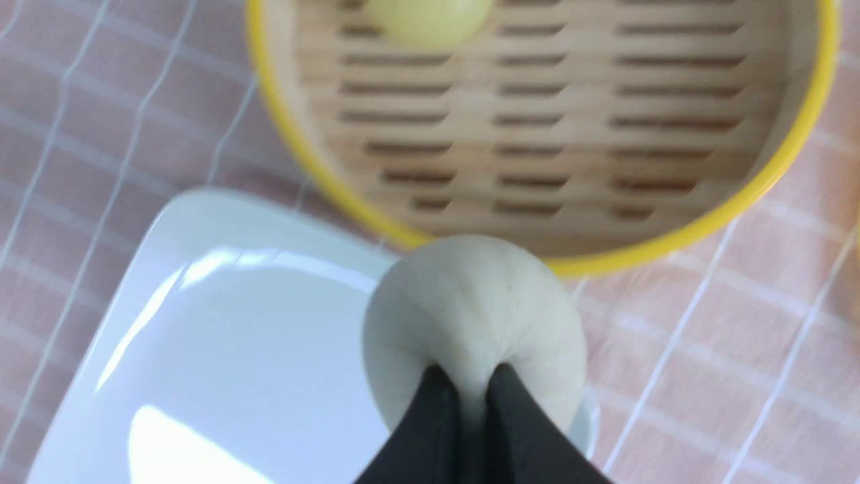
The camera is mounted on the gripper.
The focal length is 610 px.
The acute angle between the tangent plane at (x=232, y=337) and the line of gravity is 88 degrees.
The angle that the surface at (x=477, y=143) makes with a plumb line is 87 degrees.
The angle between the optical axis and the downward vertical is 11 degrees.
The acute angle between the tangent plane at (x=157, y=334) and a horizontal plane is 25 degrees.
